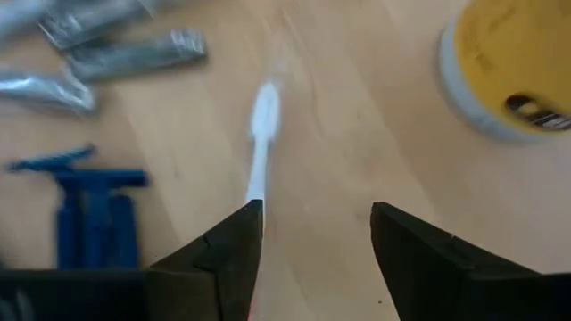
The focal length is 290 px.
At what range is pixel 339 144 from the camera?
0.18 meters

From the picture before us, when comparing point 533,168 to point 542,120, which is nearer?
point 542,120

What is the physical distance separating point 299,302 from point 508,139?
0.17 metres

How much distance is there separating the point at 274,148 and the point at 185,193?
2.22 inches

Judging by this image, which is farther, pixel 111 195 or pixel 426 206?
pixel 426 206

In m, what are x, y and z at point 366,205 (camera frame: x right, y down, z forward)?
(0.047, 0.026, 0.170)

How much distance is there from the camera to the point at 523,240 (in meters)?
0.18

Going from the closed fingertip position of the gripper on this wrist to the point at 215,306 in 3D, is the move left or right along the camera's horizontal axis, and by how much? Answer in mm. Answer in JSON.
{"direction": "left", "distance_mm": 25}

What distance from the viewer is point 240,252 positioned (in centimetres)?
7.4

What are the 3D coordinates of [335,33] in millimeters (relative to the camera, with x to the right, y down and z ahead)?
(33, -87, 196)

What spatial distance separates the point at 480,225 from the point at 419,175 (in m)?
0.05

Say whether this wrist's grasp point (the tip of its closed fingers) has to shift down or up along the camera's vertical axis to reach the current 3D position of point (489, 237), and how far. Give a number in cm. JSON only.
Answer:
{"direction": "down", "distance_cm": 2.8}

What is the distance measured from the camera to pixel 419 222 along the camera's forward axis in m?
0.08

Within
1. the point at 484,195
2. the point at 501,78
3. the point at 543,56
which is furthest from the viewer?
the point at 484,195

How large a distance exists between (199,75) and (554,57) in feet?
0.59

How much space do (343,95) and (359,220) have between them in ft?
0.26

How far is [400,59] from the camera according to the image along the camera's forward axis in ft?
0.65

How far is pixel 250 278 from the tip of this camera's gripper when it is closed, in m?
0.04

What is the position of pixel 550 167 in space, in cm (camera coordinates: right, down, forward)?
(17.8, 0.4, 19.3)

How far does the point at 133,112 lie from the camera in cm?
16.5

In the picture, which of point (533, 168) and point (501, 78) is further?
point (533, 168)

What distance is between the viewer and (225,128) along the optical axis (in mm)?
170

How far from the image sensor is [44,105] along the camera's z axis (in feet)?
0.52

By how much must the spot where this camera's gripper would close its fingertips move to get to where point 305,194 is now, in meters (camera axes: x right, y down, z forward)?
(0.000, 0.001, 0.058)

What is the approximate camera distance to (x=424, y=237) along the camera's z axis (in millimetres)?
71

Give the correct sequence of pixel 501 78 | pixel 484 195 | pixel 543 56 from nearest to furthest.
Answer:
pixel 543 56 → pixel 501 78 → pixel 484 195

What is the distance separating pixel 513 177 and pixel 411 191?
0.07m
